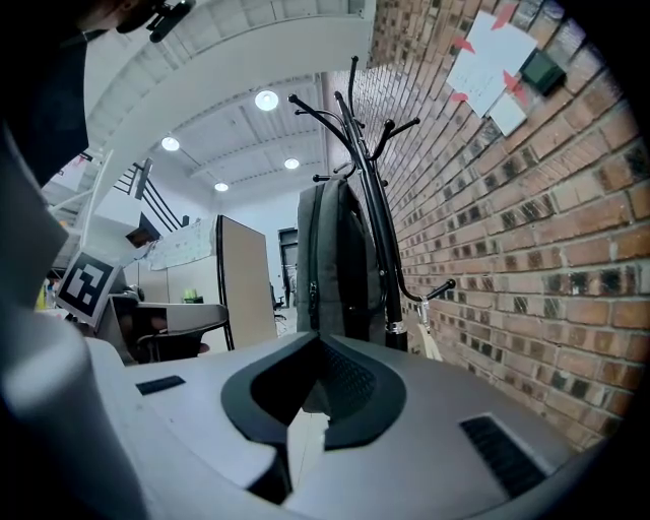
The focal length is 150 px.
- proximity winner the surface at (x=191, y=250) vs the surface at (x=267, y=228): the surface at (x=191, y=250)
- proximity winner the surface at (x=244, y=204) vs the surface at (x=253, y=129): the surface at (x=253, y=129)
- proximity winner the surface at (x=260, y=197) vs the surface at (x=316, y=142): the surface at (x=316, y=142)
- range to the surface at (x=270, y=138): 3.7 meters
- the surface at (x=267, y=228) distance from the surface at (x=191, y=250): 4.0 meters
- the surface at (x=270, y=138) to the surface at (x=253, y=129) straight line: 0.6 meters
